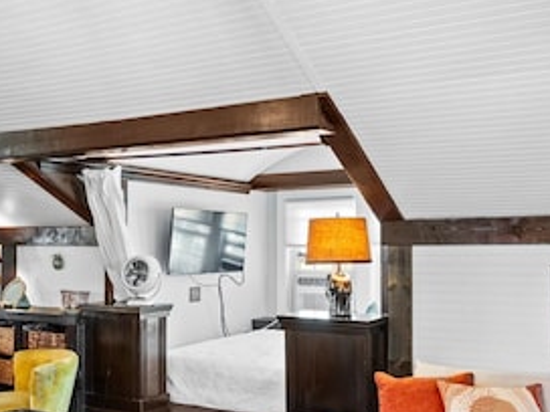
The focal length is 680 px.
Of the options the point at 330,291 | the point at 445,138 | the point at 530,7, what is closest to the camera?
the point at 530,7

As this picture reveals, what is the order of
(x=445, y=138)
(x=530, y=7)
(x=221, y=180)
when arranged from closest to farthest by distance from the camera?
(x=530, y=7)
(x=445, y=138)
(x=221, y=180)

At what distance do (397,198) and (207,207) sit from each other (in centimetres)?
303

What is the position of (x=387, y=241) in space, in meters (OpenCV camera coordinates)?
(0.70, 0.22, 4.15)

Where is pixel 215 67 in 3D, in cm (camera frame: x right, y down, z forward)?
(-30, -73, 370)

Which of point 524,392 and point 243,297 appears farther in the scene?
point 243,297

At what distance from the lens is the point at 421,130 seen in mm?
3431

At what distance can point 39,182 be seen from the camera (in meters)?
5.34

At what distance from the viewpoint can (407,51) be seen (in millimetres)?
3047

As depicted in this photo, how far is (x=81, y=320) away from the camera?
549 centimetres

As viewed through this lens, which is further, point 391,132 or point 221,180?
point 221,180

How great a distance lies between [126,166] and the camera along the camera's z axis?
562 cm

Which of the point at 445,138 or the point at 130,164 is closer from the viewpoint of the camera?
the point at 445,138

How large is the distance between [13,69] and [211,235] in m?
2.58

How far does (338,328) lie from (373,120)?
132cm

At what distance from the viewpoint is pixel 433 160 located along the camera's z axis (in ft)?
11.8

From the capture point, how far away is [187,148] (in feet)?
15.2

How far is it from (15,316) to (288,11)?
12.4 ft

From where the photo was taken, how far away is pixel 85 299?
19.6 ft

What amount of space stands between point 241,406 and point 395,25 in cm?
318

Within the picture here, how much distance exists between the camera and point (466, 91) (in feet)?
10.3

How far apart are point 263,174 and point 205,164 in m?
0.87

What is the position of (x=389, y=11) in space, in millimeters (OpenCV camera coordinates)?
(492, -824, 2901)
